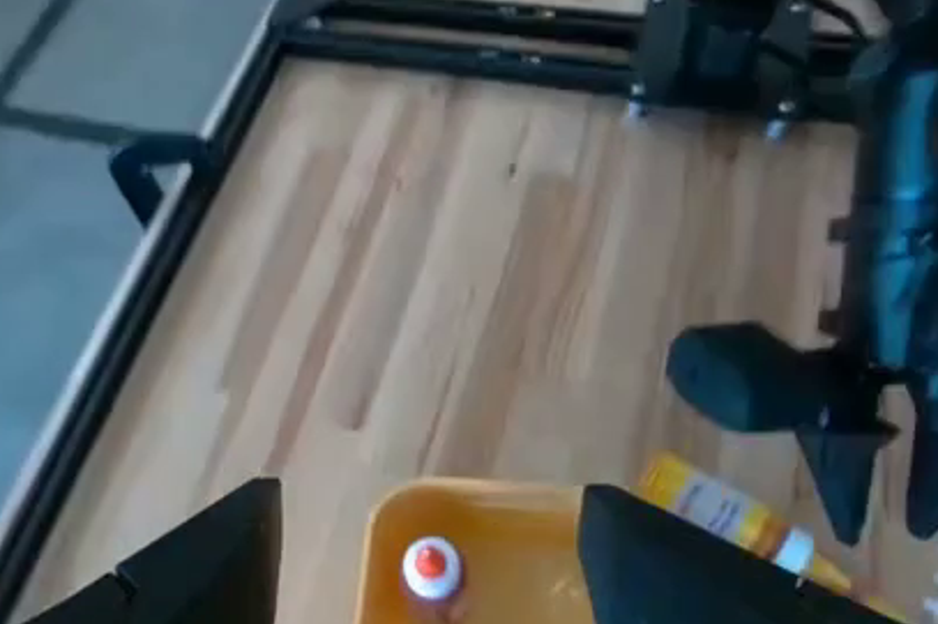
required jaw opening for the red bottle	2.9 cm.
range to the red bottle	35.7 cm.
